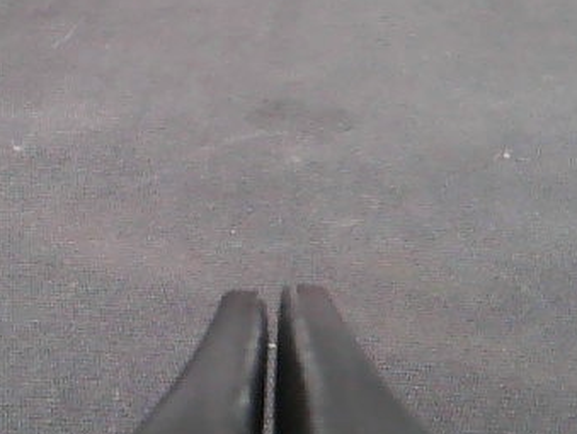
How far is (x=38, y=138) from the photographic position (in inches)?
19.38

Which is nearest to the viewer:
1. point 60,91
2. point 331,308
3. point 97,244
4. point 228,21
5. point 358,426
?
point 358,426

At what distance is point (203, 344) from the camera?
0.098 m

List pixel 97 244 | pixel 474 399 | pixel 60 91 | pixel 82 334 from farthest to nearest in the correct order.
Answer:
pixel 60 91 > pixel 97 244 > pixel 82 334 > pixel 474 399

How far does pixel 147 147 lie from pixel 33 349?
17.0 cm

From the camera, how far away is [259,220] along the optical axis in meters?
0.425

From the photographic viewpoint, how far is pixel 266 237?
41.4 cm

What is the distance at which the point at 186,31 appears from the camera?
641 mm

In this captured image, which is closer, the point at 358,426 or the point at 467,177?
the point at 358,426

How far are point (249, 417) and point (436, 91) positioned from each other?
0.491 m

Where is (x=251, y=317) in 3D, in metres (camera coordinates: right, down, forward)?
(-0.005, 0.012, 0.107)

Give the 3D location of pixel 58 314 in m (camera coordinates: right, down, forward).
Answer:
(-0.098, 0.041, 0.365)

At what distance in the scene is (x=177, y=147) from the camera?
19.18 inches

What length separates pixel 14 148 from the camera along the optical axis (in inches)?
18.98

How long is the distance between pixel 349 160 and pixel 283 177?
4.2 centimetres

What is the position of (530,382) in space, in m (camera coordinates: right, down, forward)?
(0.094, 0.064, 0.338)

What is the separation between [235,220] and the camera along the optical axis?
0.425 m

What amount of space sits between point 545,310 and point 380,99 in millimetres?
214

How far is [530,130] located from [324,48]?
17.6 centimetres

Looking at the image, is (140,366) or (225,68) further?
(225,68)

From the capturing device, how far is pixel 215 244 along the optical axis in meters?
0.408

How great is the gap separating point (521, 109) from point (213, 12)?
27.4 centimetres

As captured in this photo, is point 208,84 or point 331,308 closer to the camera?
point 331,308
